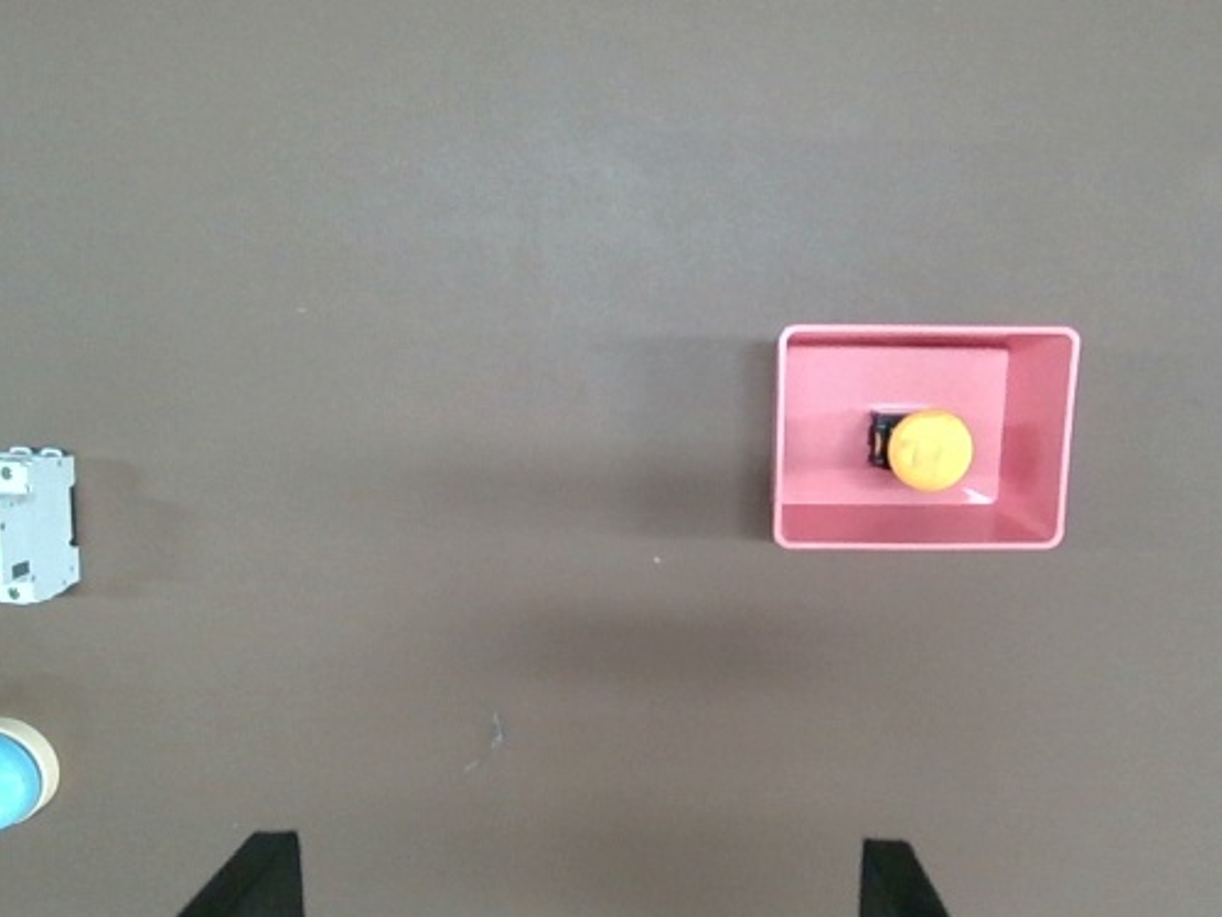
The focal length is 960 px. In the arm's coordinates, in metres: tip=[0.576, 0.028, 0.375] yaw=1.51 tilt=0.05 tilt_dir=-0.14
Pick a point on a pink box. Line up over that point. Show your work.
Pink box: pixel (1004, 377)
Going straight down, the gripper lands at: (629, 511)
Error right in the image ≈ 0.208 m
Error up in the image ≈ 0.075 m
Image right, in the arm's axes = (cos(yaw), sin(yaw)) = (cos(1.51), sin(1.51)) = (0.061, 0.998)
Image up, in the arm's axes = (-sin(yaw), cos(yaw)) = (-0.998, 0.061)
Move = error right · image right + error up · image up = 0.208 · (0.061, 0.998) + 0.075 · (-0.998, 0.061) = (-0.062, 0.212) m
Target = tip + move = (0.576, 0.028) + (-0.062, 0.212) = (0.514, 0.240) m
Distance to move = √((-0.062)² + 0.212²) = 0.221 m
Lined up to begin with (within 0.02 m)? 0.221 ≥ 0.02, so no
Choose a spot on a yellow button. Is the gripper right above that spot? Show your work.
Yellow button: pixel (933, 446)
Going straight down, the gripper lands at: (629, 511)
Error right in the image ≈ 0.146 m
Error up in the image ≈ 0.044 m
Image right, in the arm's axes = (cos(yaw), sin(yaw)) = (cos(1.51), sin(1.51)) = (0.061, 0.998)
Image up, in the arm's axes = (-sin(yaw), cos(yaw)) = (-0.998, 0.061)
Move = error right · image right + error up · image up = 0.146 · (0.061, 0.998) + 0.044 · (-0.998, 0.061) = (-0.035, 0.148) m
Target = tip + move = (0.576, 0.028) + (-0.035, 0.148) = (0.541, 0.176) m
Distance to move = √((-0.035)² + 0.148²) = 0.152 m
Lined up (within 0.02 m)? 0.152 ≥ 0.02, so no
